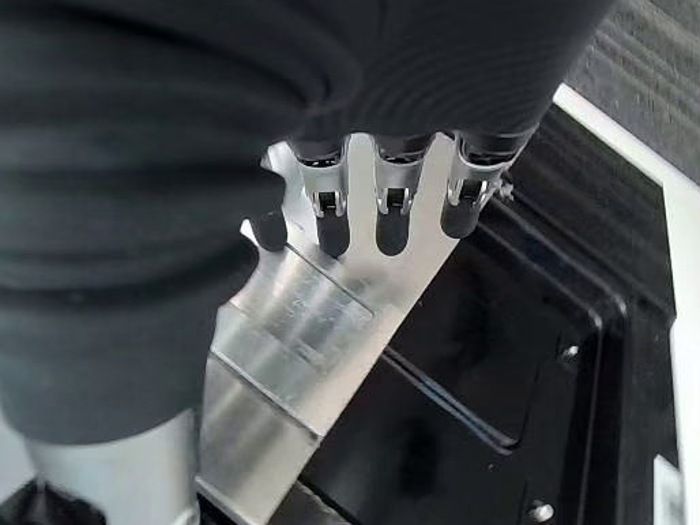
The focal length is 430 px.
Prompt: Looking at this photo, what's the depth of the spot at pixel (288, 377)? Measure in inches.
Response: The spot at pixel (288, 377) sits about 5.1 inches away.

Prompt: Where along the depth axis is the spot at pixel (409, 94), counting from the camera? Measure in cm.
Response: 7.4 centimetres, roughly.

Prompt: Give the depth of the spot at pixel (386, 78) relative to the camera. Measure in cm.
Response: Depth: 7.0 centimetres.

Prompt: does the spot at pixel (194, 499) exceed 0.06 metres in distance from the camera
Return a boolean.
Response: true

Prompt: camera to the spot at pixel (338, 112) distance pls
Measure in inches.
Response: Somewhere near 3.0 inches.

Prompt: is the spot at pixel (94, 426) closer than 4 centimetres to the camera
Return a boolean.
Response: false

